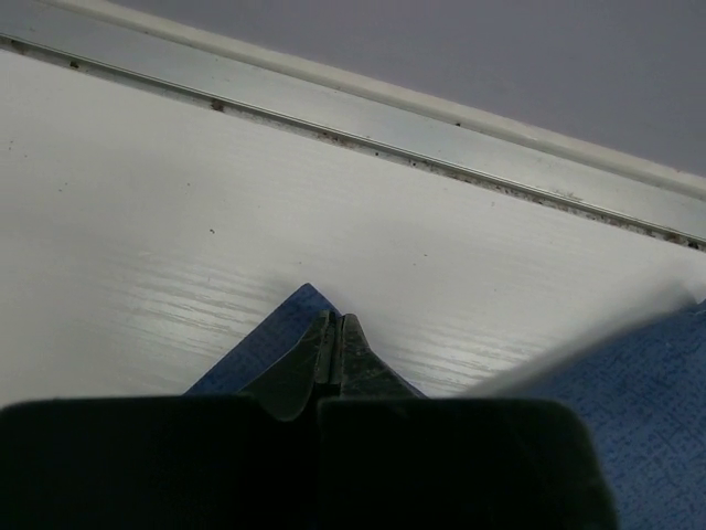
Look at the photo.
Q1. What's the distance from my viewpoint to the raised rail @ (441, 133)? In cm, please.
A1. Approx. 19.2 cm.

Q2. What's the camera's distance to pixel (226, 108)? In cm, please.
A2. Approx. 18.6 cm.

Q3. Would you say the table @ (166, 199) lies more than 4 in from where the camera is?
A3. Yes.

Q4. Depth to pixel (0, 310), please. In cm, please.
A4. Approx. 16.5 cm.

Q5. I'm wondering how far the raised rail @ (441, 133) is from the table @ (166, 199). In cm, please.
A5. Approx. 12.1 cm.

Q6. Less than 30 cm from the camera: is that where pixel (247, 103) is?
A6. Yes.

